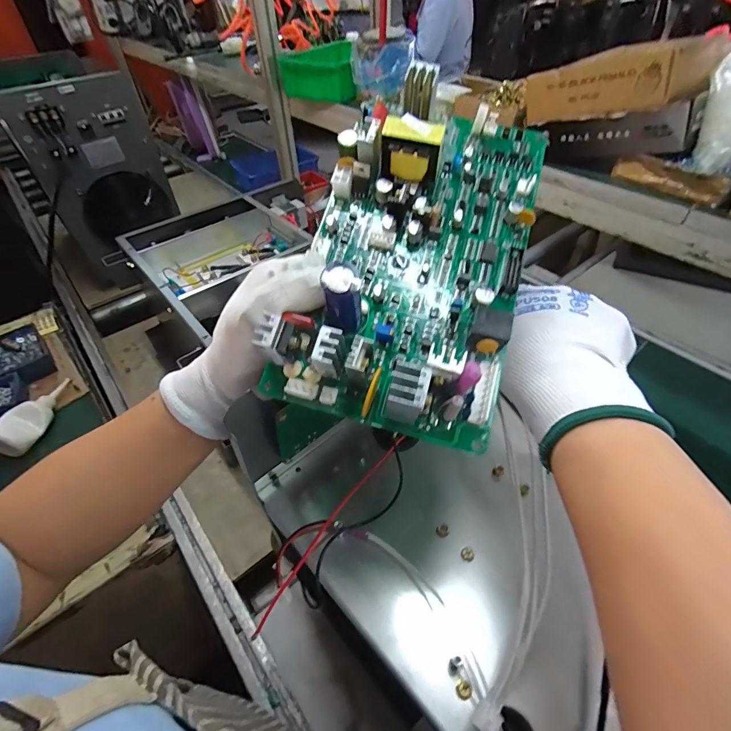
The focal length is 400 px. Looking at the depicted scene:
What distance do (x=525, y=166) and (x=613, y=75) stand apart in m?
0.386

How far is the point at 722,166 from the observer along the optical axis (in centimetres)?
47.3

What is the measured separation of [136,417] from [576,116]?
2.049 ft

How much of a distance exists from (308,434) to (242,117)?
2.647 m

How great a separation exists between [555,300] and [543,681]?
23.1 cm

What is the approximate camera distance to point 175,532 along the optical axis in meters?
0.637

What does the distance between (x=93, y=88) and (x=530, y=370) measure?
3.707 feet

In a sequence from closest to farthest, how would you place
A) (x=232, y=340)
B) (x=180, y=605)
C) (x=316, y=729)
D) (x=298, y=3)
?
(x=232, y=340) < (x=316, y=729) < (x=180, y=605) < (x=298, y=3)

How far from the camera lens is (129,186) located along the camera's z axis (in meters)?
1.004

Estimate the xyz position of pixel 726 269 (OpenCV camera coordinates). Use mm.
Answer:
(432, -114, 479)

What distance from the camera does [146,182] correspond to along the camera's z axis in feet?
3.336

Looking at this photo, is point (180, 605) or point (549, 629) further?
point (180, 605)

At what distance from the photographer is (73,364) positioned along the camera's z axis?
3.024ft

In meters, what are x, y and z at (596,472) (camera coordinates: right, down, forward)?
(0.098, 0.045, 0.169)

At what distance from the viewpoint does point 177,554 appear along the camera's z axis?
0.653 meters

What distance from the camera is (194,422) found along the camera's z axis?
260 mm

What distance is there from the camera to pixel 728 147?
0.460 m

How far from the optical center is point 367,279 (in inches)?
8.78

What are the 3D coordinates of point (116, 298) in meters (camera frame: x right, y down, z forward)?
(-0.706, -0.190, 1.132)

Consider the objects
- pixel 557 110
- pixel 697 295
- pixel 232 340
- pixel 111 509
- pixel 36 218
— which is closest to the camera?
pixel 232 340

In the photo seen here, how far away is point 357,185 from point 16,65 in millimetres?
1452

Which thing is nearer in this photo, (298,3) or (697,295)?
(697,295)

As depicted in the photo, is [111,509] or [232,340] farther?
[111,509]
